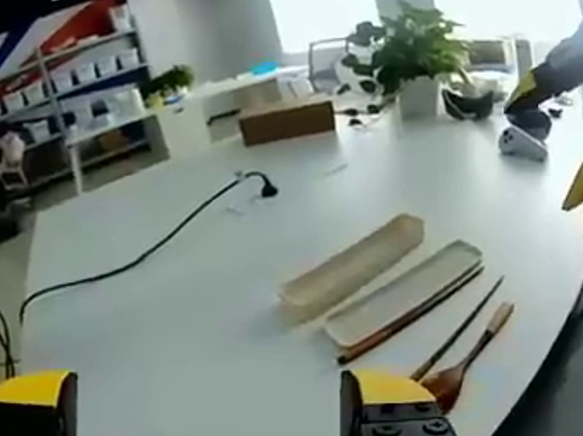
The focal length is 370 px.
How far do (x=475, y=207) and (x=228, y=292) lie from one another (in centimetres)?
42.5

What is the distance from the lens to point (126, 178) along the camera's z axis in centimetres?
112.2

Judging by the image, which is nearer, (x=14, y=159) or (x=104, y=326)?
(x=104, y=326)

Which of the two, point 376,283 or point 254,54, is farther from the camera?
point 254,54

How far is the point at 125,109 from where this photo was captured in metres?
3.082

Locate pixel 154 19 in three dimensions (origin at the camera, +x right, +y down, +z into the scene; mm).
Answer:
(-1890, -2906, 4469)

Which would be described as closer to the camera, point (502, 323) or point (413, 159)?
point (502, 323)

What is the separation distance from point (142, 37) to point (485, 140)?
5.068 m

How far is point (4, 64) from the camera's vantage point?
12.084ft

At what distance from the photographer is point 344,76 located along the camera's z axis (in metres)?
1.135

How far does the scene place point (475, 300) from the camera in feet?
1.274

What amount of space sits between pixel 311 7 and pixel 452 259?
3899 millimetres

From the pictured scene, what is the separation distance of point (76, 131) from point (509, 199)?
3.489m

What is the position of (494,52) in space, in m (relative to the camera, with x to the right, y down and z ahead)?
(1.443, -1.087, 2.033)

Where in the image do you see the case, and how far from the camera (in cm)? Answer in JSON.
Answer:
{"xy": [352, 267], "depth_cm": 48.4}

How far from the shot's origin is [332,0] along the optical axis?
3323 mm

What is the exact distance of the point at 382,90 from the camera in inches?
40.50

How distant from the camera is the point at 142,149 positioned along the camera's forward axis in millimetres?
4423
